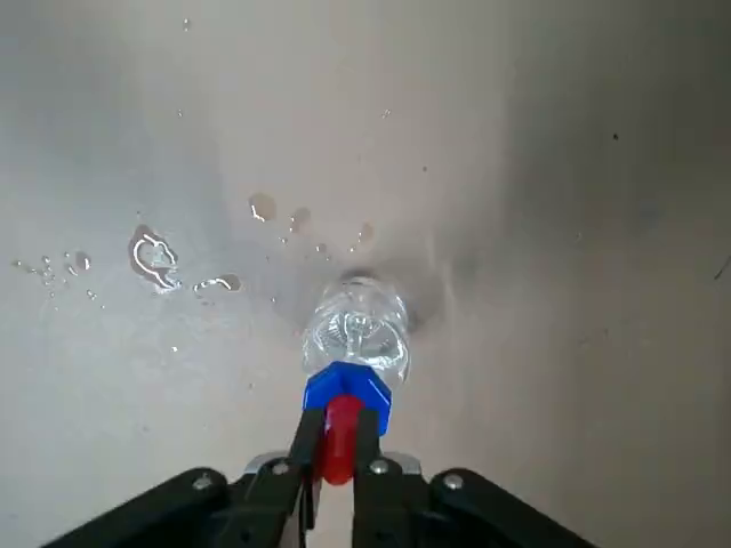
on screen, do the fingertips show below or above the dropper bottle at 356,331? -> below
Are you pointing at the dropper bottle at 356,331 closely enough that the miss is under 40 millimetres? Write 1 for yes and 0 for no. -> 1
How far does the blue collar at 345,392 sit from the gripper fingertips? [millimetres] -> 17 millimetres
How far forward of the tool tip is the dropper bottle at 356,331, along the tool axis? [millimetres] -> 63 millimetres
